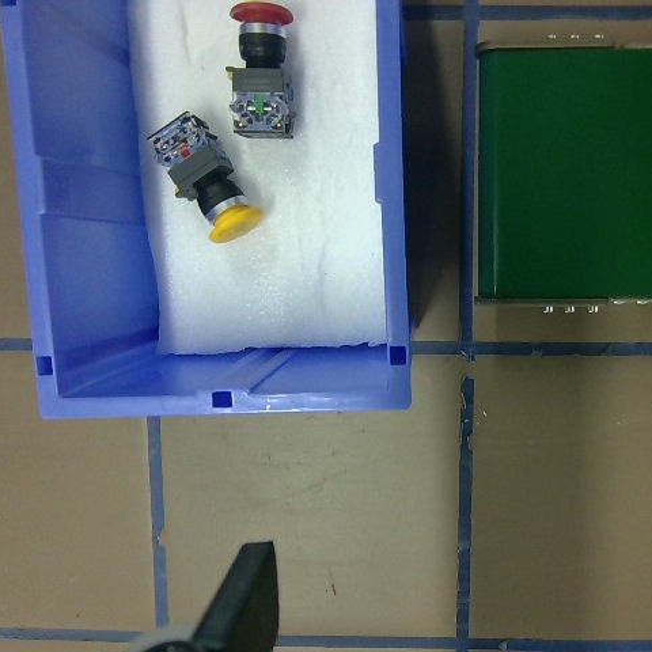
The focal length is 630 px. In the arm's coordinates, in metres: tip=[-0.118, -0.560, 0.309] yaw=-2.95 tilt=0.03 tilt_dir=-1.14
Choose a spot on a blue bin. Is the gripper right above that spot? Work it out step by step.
Blue bin: pixel (93, 291)
Going straight down, the gripper lands at: (438, 371)
Error right in the picture ≈ -0.206 m
Error up in the picture ≈ 0.066 m
Picture right, in the arm's axes = (cos(yaw), sin(yaw)) = (cos(-2.95), sin(-2.95)) = (-0.982, -0.190)
Picture up, in the arm's axes = (-sin(yaw), cos(yaw)) = (0.190, -0.982)
Move = error right × picture right + error up × picture up = -0.206 × (-0.982, -0.190) + 0.066 × (0.190, -0.982) = (0.215, -0.026) m
New position = tip + move = (-0.118, -0.560) + (0.215, -0.026) = (0.097, -0.586) m
Length of the move = √(0.215² + (-0.026)²) = 0.217 m
Lined up (within 0.02 m)? 0.217 ≥ 0.02, so no
